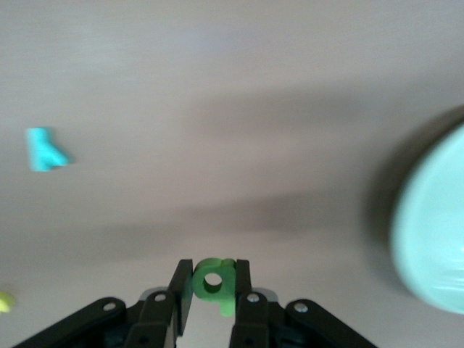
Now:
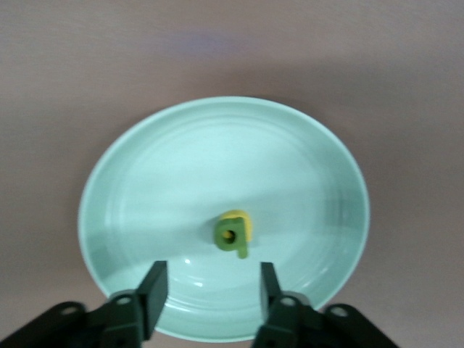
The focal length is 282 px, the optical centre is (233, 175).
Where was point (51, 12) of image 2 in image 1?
[406, 28]
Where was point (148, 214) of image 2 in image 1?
[432, 195]
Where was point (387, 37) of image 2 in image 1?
out of view
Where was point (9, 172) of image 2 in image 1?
[326, 158]
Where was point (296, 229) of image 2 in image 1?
out of view
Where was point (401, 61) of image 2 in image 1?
out of view
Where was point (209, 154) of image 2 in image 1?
out of view
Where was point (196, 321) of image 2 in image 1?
[447, 296]
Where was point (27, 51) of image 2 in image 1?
[378, 59]
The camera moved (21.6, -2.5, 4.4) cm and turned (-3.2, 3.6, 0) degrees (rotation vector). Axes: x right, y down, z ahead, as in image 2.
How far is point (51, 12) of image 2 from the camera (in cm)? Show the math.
Match in image 1: (406, 28)
Lens distortion: small
Without the rotation = (406, 28) rotated by (3.2, -3.6, 0) degrees = (387, 13)
Shift in x = 387 − 51 = 336 px
Pixels from centre = 387 − 233 = 154 px
Depth = (focal length × move right − pixels from centre × move ahead) ÷ shift = (282 × 21.6 − 154 × 4.4) ÷ 336 = (6091.2 − 677.6) ÷ 336 = 5413.6 ÷ 336 = 16.1 cm
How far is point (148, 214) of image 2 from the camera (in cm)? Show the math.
Match in image 1: (432, 195)
Lens distortion: small
Without the rotation = (432, 195) rotated by (3.2, -3.6, 0) degrees = (406, 179)
Shift in x = 406 − 148 = 258 px
Pixels from centre = 406 − 233 = 173 px
Depth = (focal length × move right − pixels from centre × move ahead) ÷ shift = (282 × 21.6 − 173 × 4.4) ÷ 258 = (6091.2 − 761.2) ÷ 258 = 5330 ÷ 258 = 20.7 cm
